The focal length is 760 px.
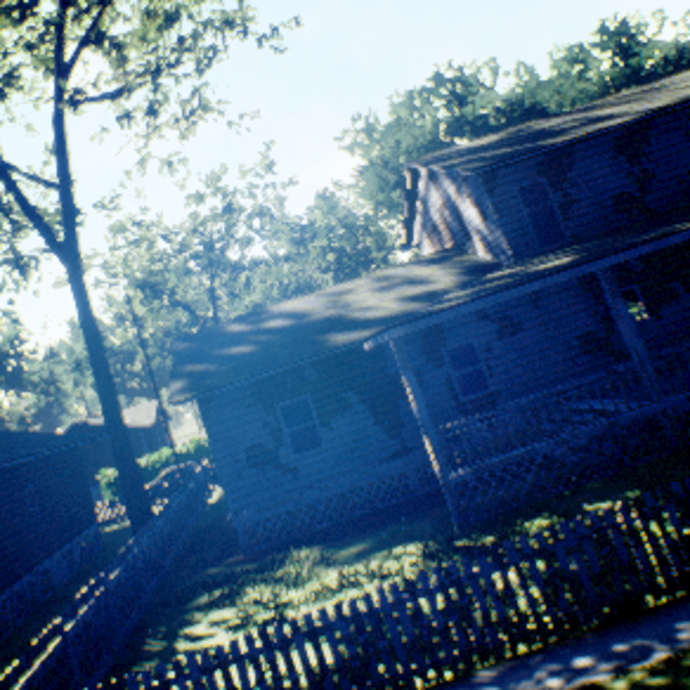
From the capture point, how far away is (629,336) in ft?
57.9

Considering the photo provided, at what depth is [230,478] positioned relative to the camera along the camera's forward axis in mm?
21584

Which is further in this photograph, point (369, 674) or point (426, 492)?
point (426, 492)

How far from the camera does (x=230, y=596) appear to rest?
692 inches

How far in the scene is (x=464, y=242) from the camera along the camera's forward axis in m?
26.5

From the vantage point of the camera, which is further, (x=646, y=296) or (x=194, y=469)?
(x=194, y=469)

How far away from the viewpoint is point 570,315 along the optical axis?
2274 centimetres

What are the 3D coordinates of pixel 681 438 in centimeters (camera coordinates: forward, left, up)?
(1761, -712, -184)

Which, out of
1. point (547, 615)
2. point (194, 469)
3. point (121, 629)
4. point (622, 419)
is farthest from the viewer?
point (194, 469)

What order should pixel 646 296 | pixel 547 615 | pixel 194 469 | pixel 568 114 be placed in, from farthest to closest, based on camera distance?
pixel 194 469 > pixel 568 114 > pixel 646 296 > pixel 547 615

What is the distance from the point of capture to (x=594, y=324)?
2279 centimetres

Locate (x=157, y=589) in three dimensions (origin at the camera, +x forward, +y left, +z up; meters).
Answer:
(21.01, 5.13, -6.41)

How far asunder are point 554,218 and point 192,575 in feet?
47.8

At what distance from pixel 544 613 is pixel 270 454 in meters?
11.4

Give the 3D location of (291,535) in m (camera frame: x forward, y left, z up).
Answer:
(21.73, 1.57, -5.07)

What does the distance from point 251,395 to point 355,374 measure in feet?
9.91

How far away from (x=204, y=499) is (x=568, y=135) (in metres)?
22.1

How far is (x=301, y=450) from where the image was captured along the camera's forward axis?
72.3ft

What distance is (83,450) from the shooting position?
69.5m

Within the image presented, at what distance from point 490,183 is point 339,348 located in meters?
6.97

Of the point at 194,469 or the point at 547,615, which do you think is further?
the point at 194,469

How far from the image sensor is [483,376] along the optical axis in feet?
74.5

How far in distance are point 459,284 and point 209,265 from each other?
38.4 metres
